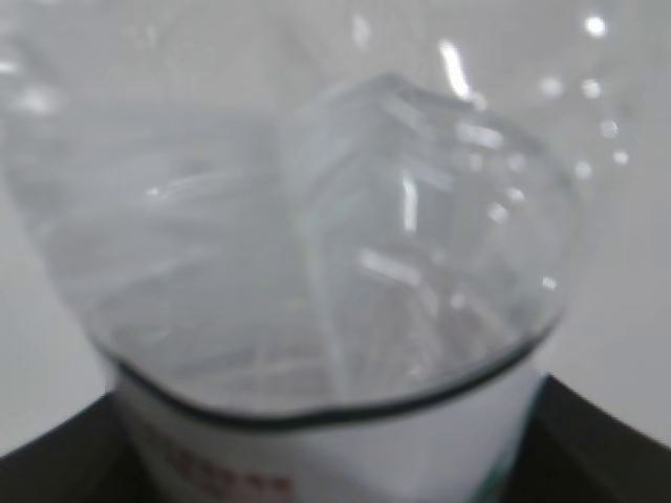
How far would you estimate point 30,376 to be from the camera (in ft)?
1.01

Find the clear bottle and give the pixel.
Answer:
[316,232]

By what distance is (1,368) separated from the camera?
0.997ft

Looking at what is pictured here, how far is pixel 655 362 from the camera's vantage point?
0.29m

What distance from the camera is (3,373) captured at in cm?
30.4
